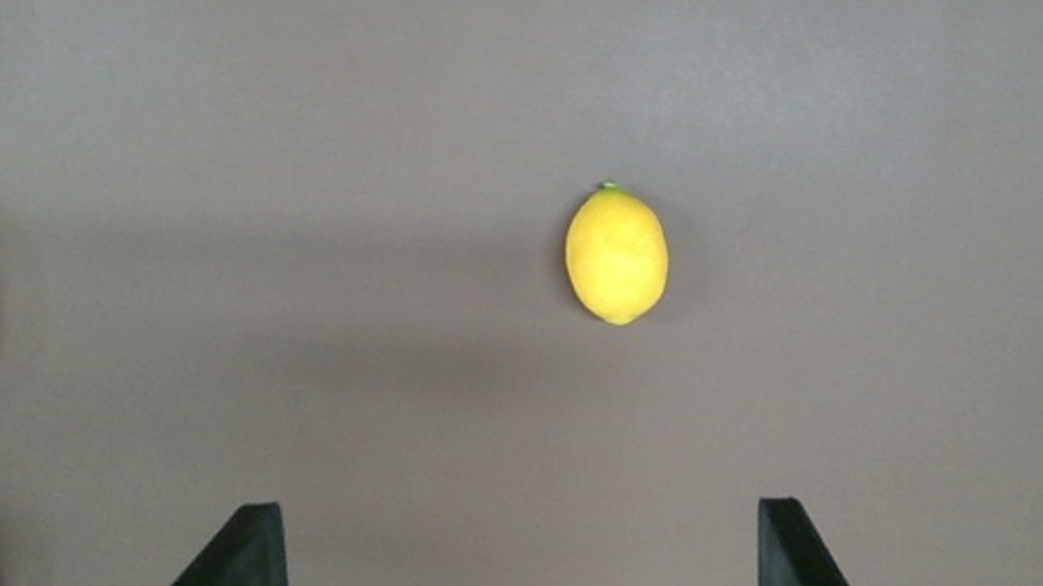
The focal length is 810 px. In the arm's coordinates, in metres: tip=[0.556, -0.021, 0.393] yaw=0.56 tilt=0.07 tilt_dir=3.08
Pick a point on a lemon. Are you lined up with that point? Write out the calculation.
Lemon: pixel (616, 234)
Spot straight below the gripper: (585, 270)
Error right in the picture ≈ 0.020 m
Error up in the picture ≈ 0.023 m
Picture right, in the arm's axes = (cos(yaw), sin(yaw)) = (cos(0.56), sin(0.56)) = (0.847, 0.531)
Picture up, in the arm's axes = (-sin(yaw), cos(yaw)) = (-0.531, 0.847)
Move = error right · picture right + error up · picture up = 0.020 · (0.847, 0.531) + 0.023 · (-0.531, 0.847) = (0.005, 0.030) m
Goal = tip + move = (0.556, -0.021) + (0.005, 0.030) = (0.561, 0.009) m
Distance to move = √(0.005² + 0.030²) = 0.030 m
Lined up (within 0.02 m)? 0.030 ≥ 0.02, so no
